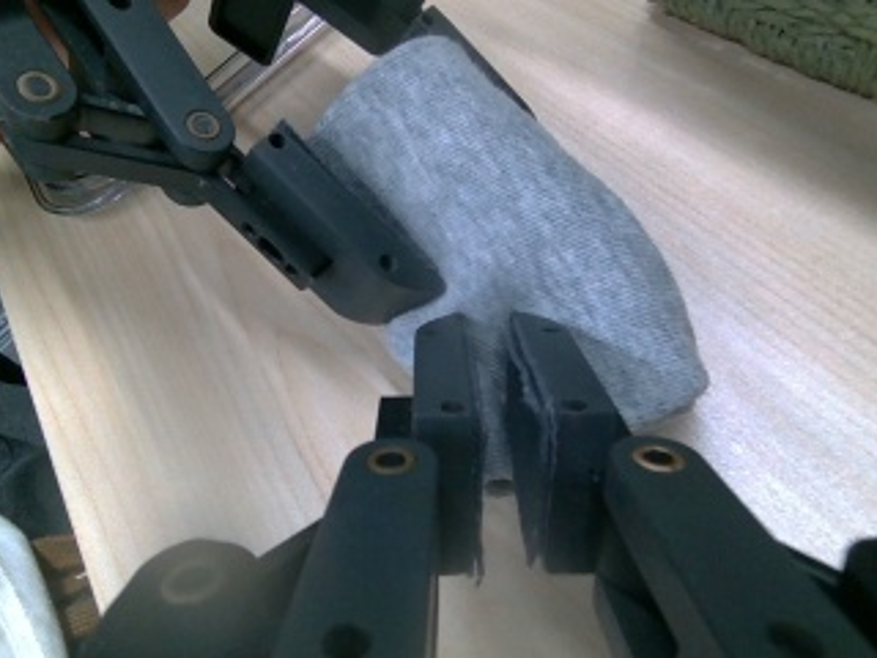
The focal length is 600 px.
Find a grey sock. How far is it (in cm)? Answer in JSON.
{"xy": [538, 245], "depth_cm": 8.8}
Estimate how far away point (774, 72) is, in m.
0.137
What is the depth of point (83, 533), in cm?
14.7
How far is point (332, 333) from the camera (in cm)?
14.7
